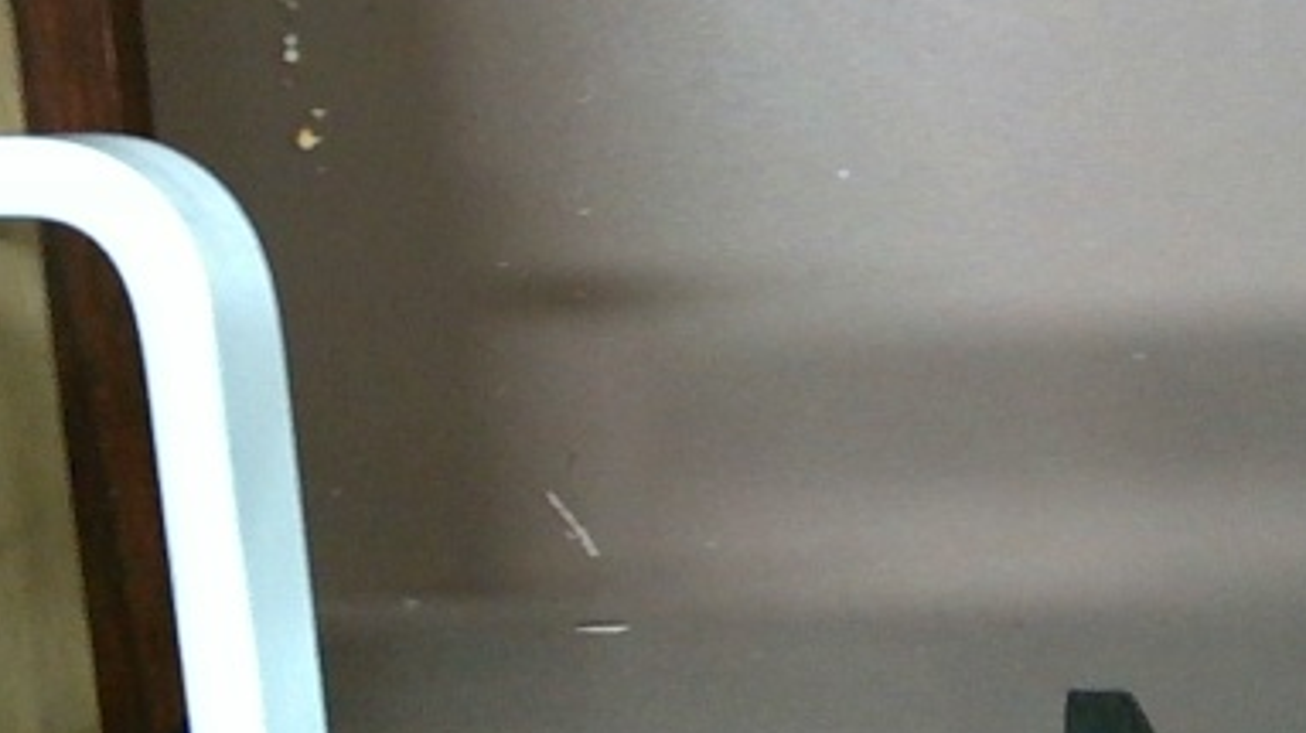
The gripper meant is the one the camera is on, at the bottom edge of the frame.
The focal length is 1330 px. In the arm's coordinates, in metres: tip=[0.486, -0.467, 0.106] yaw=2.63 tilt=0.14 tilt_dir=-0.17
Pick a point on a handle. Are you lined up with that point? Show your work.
Handle: pixel (223, 482)
Where the gripper would land: (783, 447)
Gap right in the picture: about -0.031 m
Gap up in the picture: about 0.046 m (as if seen from straight overhead; perspective puts the point's pixel below the landing spot)
Picture right, in the arm's axes = (cos(yaw), sin(yaw)) = (cos(2.63), sin(2.63)) = (-0.872, 0.490)
Picture up, in the arm's axes = (-sin(yaw), cos(yaw)) = (-0.490, -0.872)
Move = gap right * picture right + gap up * picture up = -0.031 * (-0.872, 0.490) + 0.046 * (-0.490, -0.872) = (0.004, -0.055) m
New position = tip + move = (0.486, -0.467) + (0.004, -0.055) = (0.490, -0.522) m
Length of the move = sqrt(0.004^2 + (-0.055)^2) = 0.055 m
Lined up (within 0.02 m)? 0.055 >= 0.02, so no
